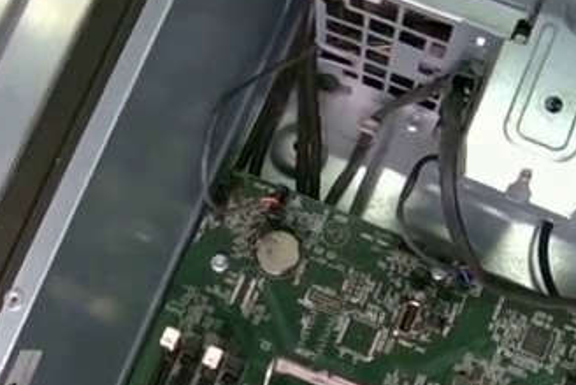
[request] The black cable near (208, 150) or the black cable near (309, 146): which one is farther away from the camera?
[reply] The black cable near (309, 146) is further away.
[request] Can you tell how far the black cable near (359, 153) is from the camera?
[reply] Its depth is about 341 mm.
